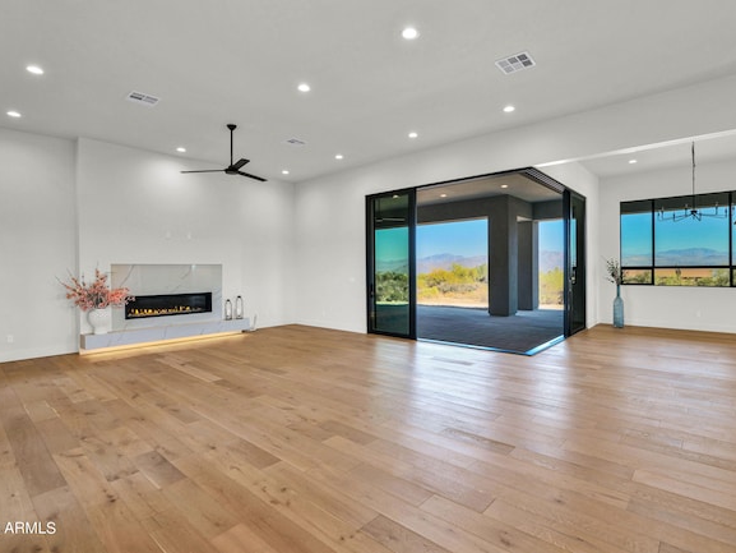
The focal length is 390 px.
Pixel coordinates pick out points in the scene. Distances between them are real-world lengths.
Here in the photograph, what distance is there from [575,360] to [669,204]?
16.2 feet

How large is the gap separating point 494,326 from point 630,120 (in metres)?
5.10

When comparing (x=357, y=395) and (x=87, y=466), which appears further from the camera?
(x=357, y=395)

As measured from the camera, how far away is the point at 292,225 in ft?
31.0

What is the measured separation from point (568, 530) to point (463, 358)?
372 cm

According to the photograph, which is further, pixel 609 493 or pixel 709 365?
pixel 709 365

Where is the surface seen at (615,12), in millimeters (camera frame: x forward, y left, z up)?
(3167, -2014, 2148)

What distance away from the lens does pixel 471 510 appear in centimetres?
211

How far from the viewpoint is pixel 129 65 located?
4.03 meters

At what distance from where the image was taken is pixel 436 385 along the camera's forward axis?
4.37 meters

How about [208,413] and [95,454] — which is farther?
[208,413]

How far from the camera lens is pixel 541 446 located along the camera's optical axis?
2.85m

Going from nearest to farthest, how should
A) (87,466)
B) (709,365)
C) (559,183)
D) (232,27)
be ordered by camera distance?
(87,466) → (232,27) → (709,365) → (559,183)

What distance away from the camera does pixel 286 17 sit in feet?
10.7

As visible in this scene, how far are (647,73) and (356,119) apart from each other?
3.41 meters

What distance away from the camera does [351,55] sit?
12.6 feet

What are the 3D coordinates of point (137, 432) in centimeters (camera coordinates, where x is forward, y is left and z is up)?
(320, 187, -126)

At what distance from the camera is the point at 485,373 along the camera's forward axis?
4.82 meters

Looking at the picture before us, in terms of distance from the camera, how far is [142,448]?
2907 millimetres

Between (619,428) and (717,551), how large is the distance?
4.66 ft

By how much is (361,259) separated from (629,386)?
4984 millimetres

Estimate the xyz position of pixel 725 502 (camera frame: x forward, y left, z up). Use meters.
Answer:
(2.14, -1.97, -1.25)

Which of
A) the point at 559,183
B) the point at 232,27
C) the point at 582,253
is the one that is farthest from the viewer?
the point at 582,253
